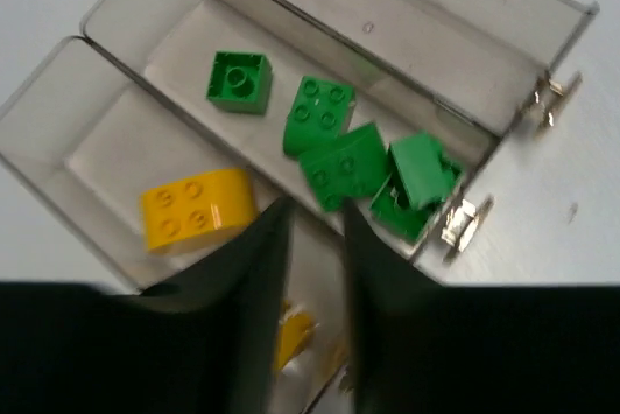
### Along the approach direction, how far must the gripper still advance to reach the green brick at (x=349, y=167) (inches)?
2.7

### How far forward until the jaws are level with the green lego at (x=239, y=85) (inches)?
4.8

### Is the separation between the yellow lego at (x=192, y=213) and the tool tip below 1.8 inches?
No

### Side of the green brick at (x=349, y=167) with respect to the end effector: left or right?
right

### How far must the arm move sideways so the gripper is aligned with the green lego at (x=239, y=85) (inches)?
left 2.0

